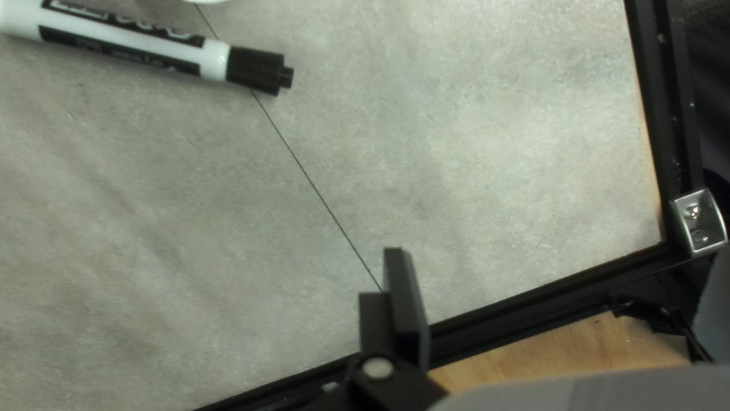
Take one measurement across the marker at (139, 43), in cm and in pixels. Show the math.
Real size ≈ 1.5 cm
Opposite edges: (135, 61), (144, 23)
Size in the image = sqrt((144 - 135)^2 + (61 - 23)^2) = 39 px
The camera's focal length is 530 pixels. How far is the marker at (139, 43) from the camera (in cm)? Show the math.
Depth = focal length * real size / size in the image = 530 * 1.5 / 39 = 20.4 cm
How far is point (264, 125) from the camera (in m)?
0.256
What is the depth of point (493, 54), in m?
0.238
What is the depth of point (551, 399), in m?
0.078
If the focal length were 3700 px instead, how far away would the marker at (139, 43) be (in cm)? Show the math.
Depth = focal length * real size / size in the image = 3700 * 1.5 / 39 = 142.3 cm
